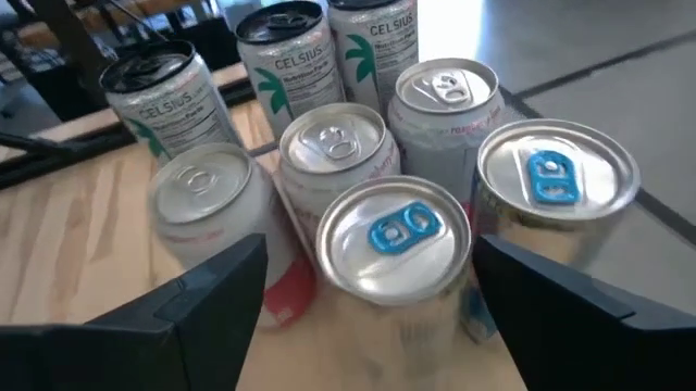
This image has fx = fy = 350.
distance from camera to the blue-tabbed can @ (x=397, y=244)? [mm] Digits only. 122
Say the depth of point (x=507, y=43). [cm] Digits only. 241.6
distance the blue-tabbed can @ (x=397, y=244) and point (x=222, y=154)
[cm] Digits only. 11.7
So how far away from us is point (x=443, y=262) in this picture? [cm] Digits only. 11.6
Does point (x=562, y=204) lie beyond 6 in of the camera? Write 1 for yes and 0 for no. 0
